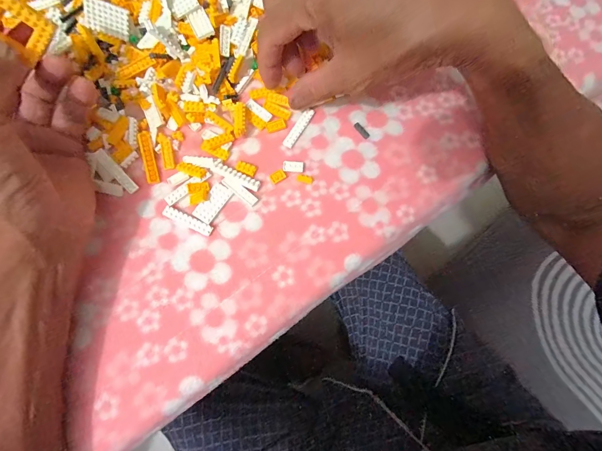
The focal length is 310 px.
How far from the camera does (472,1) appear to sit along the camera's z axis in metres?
0.170

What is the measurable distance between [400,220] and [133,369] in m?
0.226

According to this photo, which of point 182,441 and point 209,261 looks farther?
point 182,441

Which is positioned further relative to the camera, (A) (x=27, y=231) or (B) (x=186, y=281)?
(B) (x=186, y=281)

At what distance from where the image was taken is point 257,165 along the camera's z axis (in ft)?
0.844

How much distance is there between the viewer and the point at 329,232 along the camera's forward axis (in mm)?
246

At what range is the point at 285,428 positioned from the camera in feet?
1.399

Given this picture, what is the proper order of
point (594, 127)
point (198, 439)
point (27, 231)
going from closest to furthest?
point (27, 231) < point (594, 127) < point (198, 439)

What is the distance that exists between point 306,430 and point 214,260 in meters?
0.326

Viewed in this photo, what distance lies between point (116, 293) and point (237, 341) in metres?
0.096

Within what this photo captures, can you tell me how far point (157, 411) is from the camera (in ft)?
0.706

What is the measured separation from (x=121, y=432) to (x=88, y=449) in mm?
21

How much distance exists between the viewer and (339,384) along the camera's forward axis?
1.507ft

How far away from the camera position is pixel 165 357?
0.719ft

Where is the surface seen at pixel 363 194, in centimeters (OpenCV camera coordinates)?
(5.1, -2.5, 25.5)

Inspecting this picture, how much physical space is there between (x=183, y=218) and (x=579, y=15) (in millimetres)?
419

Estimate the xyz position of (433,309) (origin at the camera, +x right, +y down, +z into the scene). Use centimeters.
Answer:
(19.3, 12.3, 45.6)

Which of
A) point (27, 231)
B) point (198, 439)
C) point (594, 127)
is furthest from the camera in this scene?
point (198, 439)

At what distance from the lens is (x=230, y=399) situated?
0.435 metres

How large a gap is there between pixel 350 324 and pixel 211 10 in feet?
1.462

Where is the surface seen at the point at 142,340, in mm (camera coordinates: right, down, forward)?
(-112, 82, 222)

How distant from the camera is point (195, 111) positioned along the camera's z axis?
25.5 centimetres

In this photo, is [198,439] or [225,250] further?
[198,439]
